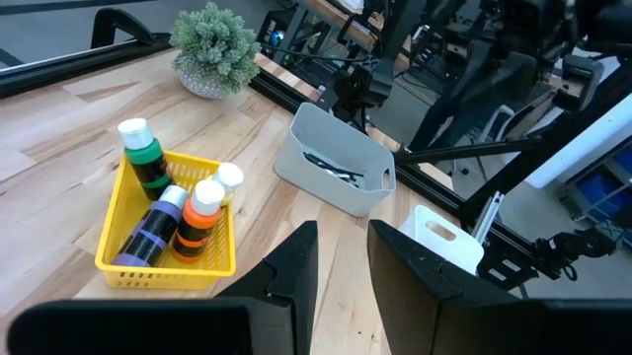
Between point (439,319) and point (573,43), the more distant from the lens is point (573,43).
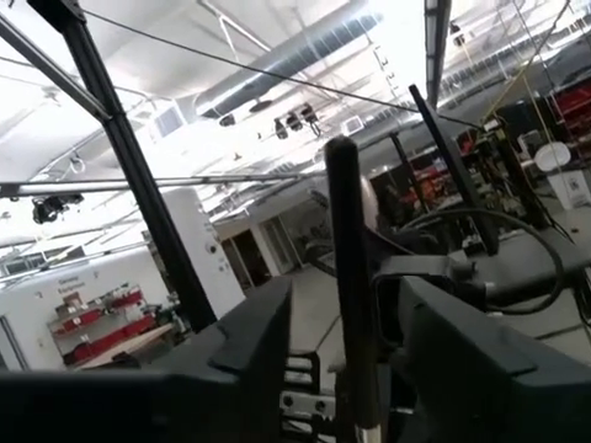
Between point (63,153) and point (3,147), the more distant from the lens is point (63,153).
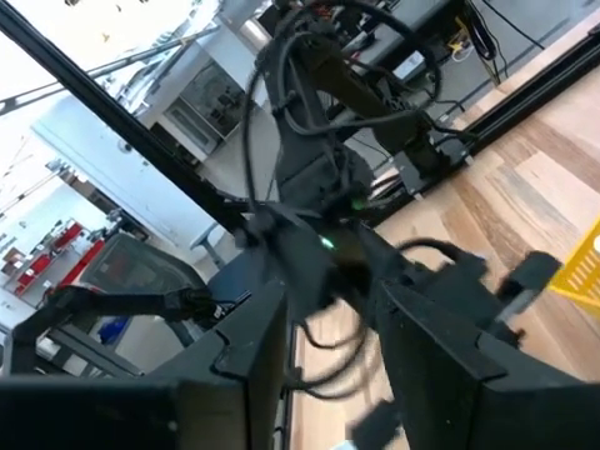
Between point (319,216) and point (176,19), the more distant from the lens is point (176,19).
